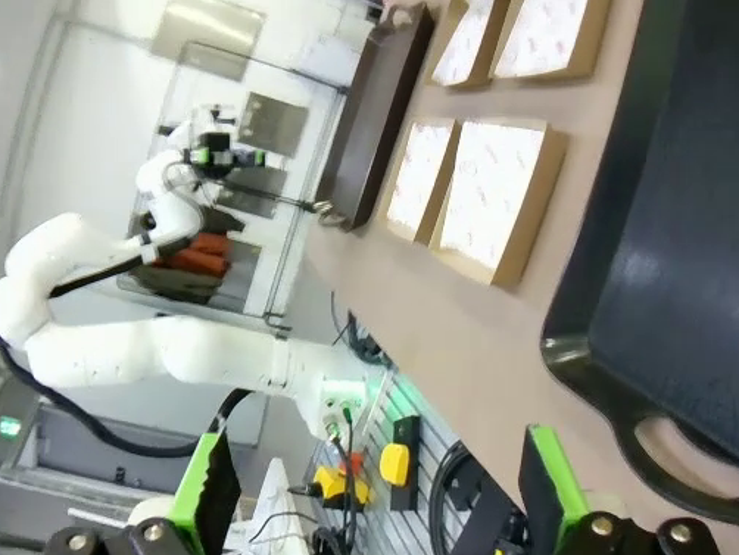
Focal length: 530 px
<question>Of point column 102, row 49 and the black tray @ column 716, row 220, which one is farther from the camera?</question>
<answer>point column 102, row 49</answer>
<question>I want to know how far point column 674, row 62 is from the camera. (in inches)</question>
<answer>12.4 in</answer>
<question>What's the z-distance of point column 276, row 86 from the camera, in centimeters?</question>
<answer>403.0 cm</answer>
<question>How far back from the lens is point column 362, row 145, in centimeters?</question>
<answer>92.5 cm</answer>
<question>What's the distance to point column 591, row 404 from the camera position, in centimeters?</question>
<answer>30.7 cm</answer>
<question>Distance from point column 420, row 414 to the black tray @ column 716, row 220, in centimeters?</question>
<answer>61.8 cm</answer>
